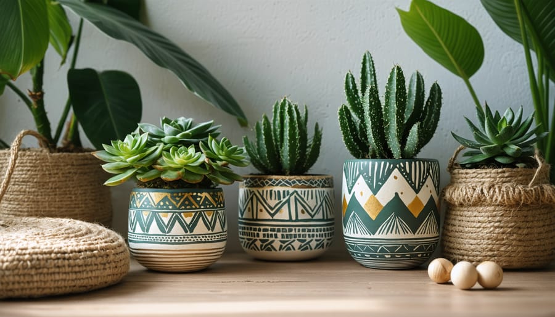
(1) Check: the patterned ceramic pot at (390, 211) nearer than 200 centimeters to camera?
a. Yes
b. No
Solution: a. Yes
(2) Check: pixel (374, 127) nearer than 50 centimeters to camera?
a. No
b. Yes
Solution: a. No
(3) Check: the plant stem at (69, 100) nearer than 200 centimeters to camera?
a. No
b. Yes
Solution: b. Yes
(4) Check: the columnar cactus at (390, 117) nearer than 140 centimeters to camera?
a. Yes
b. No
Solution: a. Yes
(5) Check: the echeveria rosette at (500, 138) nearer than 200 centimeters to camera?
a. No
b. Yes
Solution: b. Yes
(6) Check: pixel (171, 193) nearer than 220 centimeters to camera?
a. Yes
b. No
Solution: a. Yes
